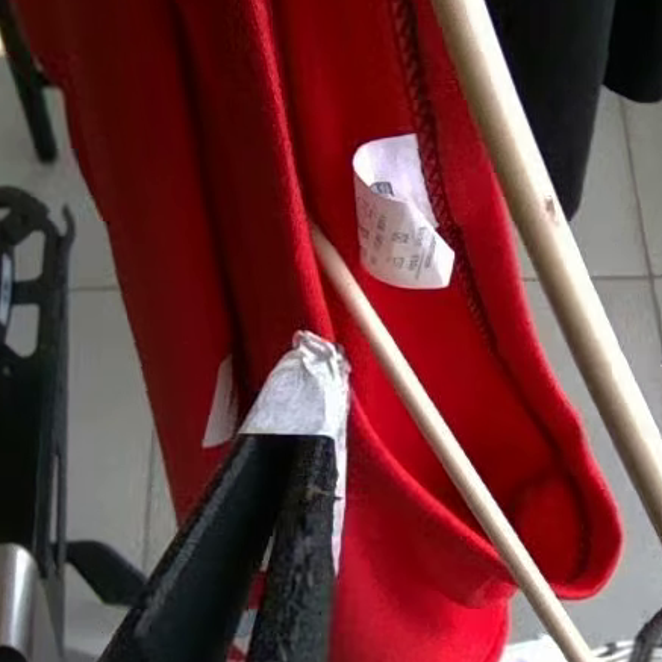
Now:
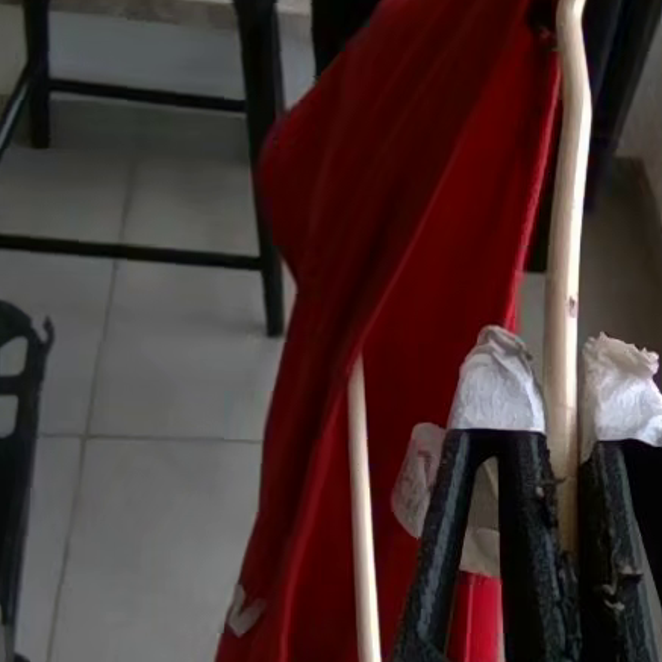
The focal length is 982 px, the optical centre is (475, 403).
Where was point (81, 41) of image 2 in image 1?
out of view
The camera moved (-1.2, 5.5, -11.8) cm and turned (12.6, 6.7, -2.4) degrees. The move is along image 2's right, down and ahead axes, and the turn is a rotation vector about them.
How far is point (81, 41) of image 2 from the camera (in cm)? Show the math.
Match in image 1: out of view, so can't triangulate
Estimated depth ≈ 148.6 cm
